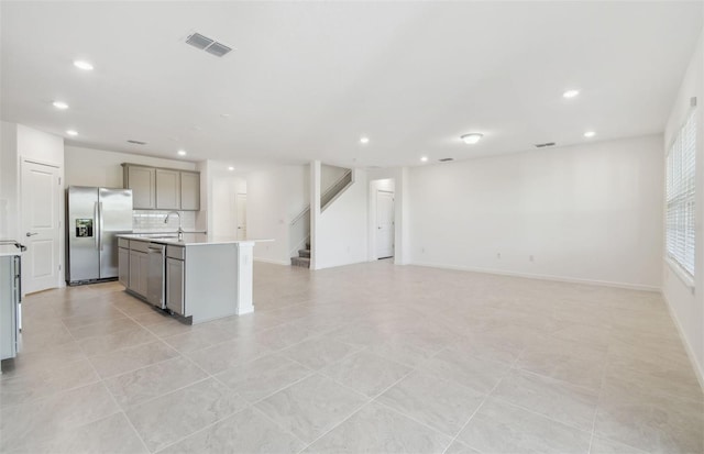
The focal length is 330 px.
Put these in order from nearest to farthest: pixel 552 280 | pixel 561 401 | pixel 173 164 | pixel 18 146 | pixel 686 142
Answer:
pixel 561 401 < pixel 686 142 < pixel 18 146 < pixel 552 280 < pixel 173 164

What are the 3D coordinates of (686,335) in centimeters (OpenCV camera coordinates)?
(314, 102, 305)

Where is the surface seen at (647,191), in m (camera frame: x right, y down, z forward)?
(4.88, -0.58, 5.38)

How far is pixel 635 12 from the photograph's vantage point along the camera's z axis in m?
2.24

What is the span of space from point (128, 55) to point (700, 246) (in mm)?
4856

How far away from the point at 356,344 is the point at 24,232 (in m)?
5.41

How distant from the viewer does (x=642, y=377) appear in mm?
2439

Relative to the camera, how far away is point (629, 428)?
1846 millimetres

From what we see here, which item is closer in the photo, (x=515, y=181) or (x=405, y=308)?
(x=405, y=308)

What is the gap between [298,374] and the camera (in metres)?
2.45

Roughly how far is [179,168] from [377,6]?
6.81m

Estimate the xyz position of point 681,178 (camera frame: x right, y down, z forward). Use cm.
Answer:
(367, -54, 362)

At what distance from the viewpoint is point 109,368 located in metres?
2.52

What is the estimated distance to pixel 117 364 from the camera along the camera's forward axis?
2602mm

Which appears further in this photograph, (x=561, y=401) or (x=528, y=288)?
(x=528, y=288)

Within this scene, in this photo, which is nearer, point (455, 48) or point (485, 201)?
point (455, 48)

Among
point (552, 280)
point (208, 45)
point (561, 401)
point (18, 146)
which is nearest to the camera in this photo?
point (561, 401)

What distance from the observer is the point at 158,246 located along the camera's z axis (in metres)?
4.05

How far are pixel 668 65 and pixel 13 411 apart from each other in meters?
5.66

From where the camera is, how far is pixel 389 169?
8.77m

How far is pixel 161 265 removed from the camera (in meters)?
3.96

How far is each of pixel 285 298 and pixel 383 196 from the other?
5846mm

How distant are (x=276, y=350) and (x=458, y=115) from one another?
3.64 metres
